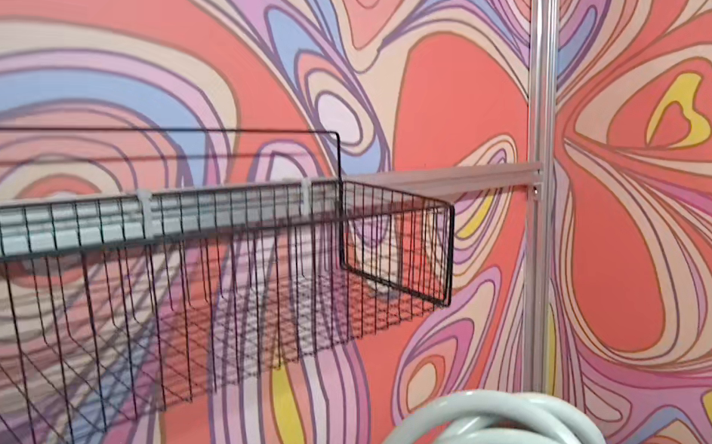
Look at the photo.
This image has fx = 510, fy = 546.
Relative to the camera, the surface at (670, 16) sits at a depth of 62 cm.
From where the picture was taken, the surface at (467, 152) is about 72 cm away.
The picture puts the surface at (278, 260) at a depth of 56 cm.
The distance between the lens and the surface at (319, 437) is 60 cm.
The picture puts the surface at (500, 309) at a depth of 80 cm.
The segment joining the surface at (278, 260) and the surface at (695, 51) has a length of 58 cm.
The surface at (319, 437) and the surface at (322, 119) sit about 33 cm from each other.
